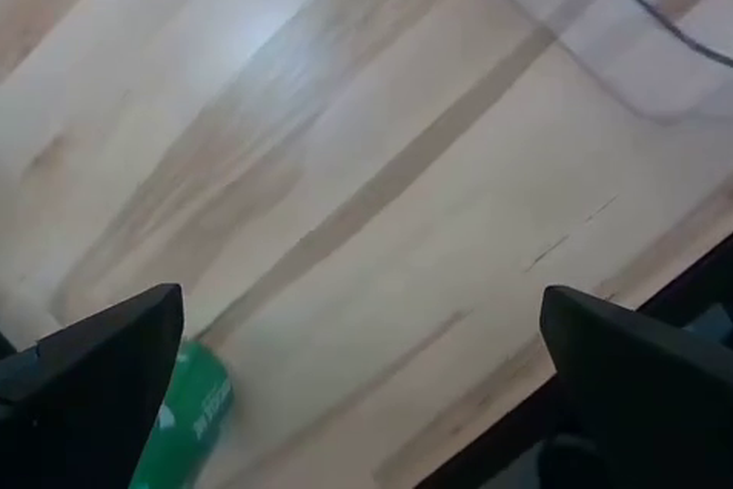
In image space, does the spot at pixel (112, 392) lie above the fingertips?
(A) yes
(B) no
(B) no
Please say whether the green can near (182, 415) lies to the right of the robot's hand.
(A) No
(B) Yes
(A) No
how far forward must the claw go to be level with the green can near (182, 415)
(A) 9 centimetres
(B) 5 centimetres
(A) 9 centimetres
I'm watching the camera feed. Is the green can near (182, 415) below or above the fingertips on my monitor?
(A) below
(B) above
(A) below
